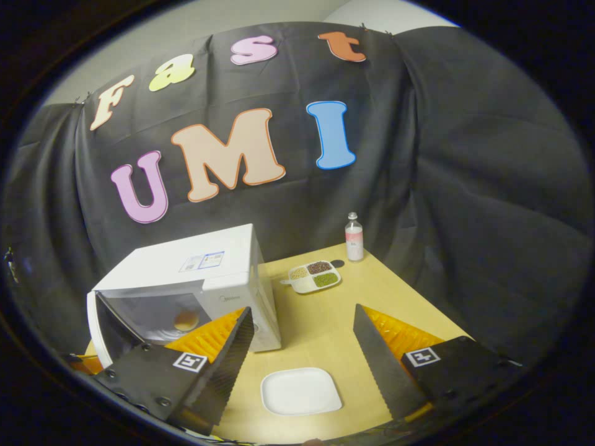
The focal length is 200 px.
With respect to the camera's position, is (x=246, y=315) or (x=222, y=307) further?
(x=222, y=307)

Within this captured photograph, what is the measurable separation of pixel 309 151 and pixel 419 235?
0.659 metres

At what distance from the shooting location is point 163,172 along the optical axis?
1.918 feet

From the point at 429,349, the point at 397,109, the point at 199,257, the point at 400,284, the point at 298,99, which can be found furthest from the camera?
the point at 397,109

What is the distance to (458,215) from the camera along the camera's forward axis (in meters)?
0.585

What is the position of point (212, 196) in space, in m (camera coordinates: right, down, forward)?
(-0.299, -0.107, 0.646)

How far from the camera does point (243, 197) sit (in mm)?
667

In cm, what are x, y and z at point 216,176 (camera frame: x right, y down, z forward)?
(-27.8, -18.2, 62.6)

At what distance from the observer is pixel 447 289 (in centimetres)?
69.9

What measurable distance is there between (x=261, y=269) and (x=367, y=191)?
1.726 ft

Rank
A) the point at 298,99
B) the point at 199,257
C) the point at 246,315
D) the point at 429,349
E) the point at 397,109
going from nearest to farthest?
the point at 429,349 < the point at 246,315 < the point at 199,257 < the point at 298,99 < the point at 397,109

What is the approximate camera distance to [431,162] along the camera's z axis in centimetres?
65.3

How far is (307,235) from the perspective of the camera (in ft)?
2.481

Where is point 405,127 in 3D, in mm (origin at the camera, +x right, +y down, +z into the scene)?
(464, -474, 667)

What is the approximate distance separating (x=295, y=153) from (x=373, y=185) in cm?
33.5

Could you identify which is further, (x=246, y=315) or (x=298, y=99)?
(x=298, y=99)

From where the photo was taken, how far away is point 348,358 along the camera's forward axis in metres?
0.308

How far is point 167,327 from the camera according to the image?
0.378 meters

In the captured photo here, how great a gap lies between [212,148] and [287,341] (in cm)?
68.8

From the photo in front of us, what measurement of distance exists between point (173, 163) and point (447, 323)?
38.78 inches

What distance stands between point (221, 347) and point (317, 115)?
2.436ft

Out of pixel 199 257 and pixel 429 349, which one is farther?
pixel 199 257

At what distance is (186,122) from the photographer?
0.540m
